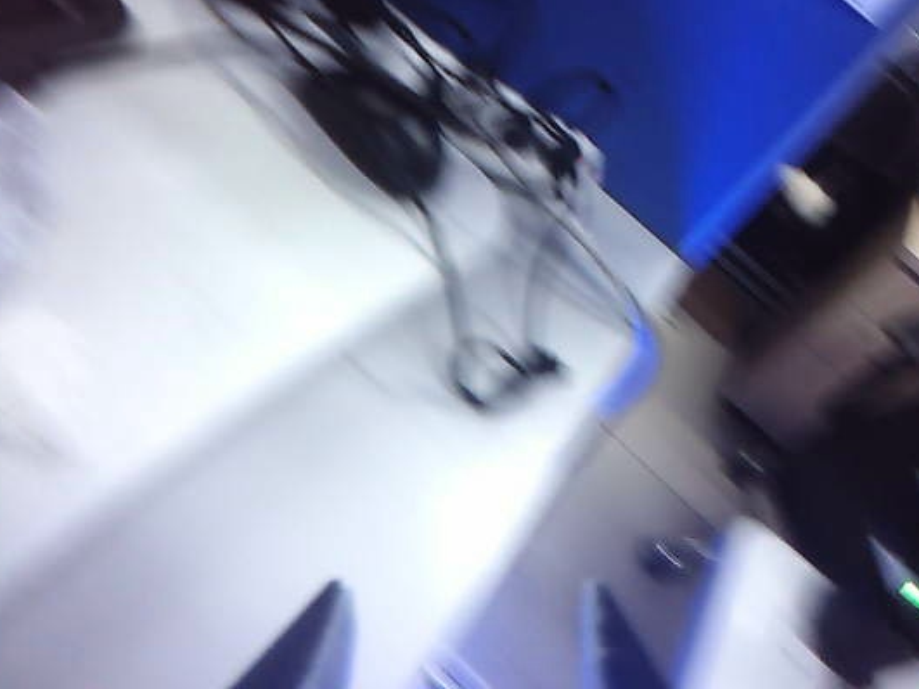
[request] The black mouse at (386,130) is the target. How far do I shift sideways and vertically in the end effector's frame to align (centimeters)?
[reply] left 8.3 cm / down 6.5 cm
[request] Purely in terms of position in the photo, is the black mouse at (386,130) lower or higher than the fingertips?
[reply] higher
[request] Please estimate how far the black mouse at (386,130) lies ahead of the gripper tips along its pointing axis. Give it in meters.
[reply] 0.367 m
